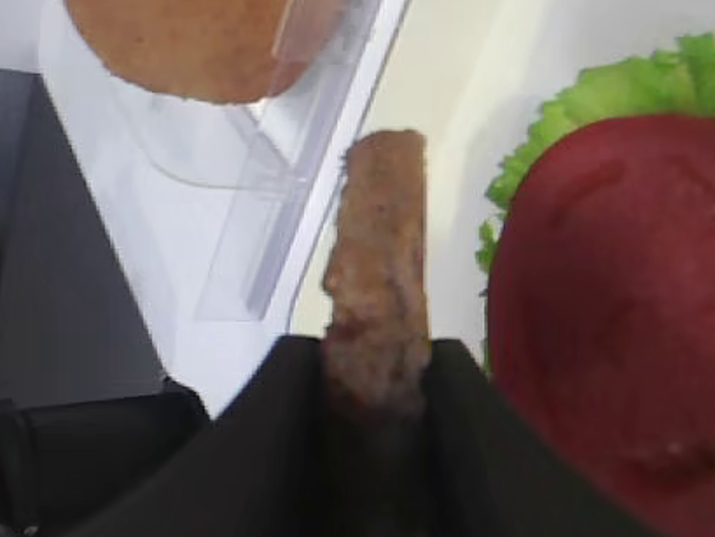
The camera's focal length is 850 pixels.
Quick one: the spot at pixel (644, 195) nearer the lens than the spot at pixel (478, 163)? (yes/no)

yes

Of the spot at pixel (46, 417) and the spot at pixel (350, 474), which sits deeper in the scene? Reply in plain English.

Farther: the spot at pixel (46, 417)

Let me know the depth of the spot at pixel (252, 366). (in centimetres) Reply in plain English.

It's 37.9 centimetres away.

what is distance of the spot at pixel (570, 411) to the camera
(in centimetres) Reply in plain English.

Roughly 18.1 centimetres.

